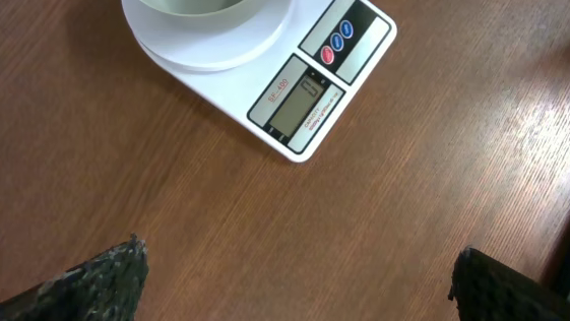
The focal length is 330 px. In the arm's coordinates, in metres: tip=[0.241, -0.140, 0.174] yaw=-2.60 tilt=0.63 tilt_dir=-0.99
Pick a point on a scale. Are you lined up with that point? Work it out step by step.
Scale: pixel (280, 66)
Spot straight below the gripper: (309, 224)
Offset right in the picture ≈ -0.024 m
Offset up in the picture ≈ 0.130 m
Picture right, in the arm's axes = (cos(yaw), sin(yaw)) = (cos(-2.60), sin(-2.60)) = (-0.857, -0.516)
Picture up, in the arm's axes = (-sin(yaw), cos(yaw)) = (0.516, -0.857)
Move = offset right * picture right + offset up * picture up = -0.024 * (-0.857, -0.516) + 0.130 * (0.516, -0.857) = (0.088, -0.099) m
Goal = tip + move = (0.241, -0.140) + (0.088, -0.099) = (0.329, -0.239) m
Distance to move = sqrt(0.088^2 + (-0.099)^2) = 0.132 m
Lined up (within 0.02 m)? 0.132 >= 0.02, so no
